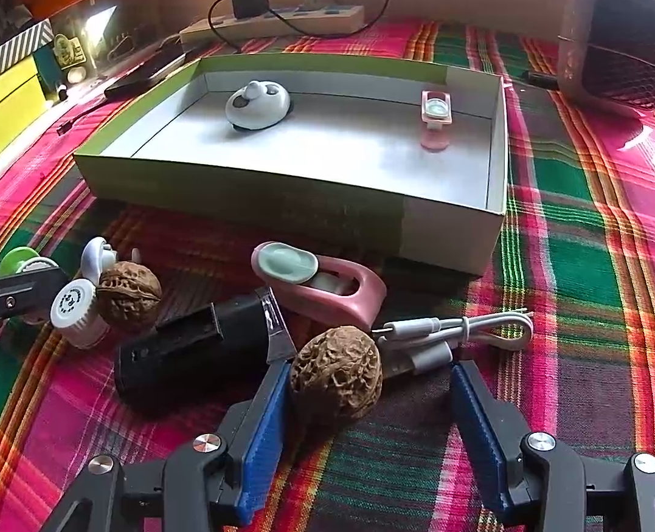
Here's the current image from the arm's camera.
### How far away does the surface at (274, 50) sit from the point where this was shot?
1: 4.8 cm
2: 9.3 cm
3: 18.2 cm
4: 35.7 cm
4: 35.7 cm

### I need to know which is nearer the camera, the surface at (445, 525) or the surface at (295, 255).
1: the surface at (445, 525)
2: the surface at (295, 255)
1: the surface at (445, 525)

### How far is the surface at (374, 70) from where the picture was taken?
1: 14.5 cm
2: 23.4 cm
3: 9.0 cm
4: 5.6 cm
2: 23.4 cm

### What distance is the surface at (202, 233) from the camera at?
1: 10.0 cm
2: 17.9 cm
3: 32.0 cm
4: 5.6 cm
2: 17.9 cm

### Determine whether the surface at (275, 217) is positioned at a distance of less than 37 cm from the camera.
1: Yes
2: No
1: Yes

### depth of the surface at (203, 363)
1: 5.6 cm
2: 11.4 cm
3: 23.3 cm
2: 11.4 cm

